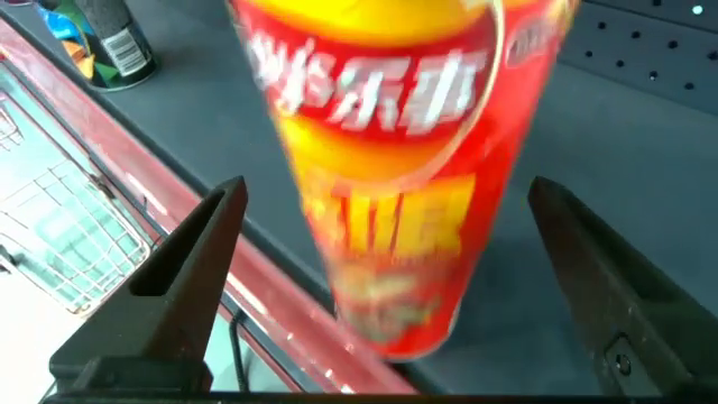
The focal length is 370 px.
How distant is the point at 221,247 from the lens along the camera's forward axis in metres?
0.102

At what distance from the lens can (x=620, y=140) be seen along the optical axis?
268mm

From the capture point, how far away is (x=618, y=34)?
0.289m

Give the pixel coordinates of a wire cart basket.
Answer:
(57, 236)

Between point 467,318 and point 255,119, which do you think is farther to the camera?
point 255,119

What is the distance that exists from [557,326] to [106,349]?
19.6 cm

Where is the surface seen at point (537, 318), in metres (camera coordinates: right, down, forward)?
(0.093, 0.060, 0.193)

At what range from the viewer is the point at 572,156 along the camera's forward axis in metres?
0.261

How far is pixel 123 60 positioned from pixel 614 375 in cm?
39.7

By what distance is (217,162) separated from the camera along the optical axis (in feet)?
0.896

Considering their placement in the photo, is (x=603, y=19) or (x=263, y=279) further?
(x=603, y=19)

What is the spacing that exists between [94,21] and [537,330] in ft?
1.266

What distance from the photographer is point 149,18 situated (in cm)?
42.4

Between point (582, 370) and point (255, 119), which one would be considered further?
point (255, 119)

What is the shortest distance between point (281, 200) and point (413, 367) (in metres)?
0.132

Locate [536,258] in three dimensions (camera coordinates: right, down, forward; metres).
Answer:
(0.103, 0.032, 0.213)

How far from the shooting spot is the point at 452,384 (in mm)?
174

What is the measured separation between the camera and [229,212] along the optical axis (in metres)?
0.108
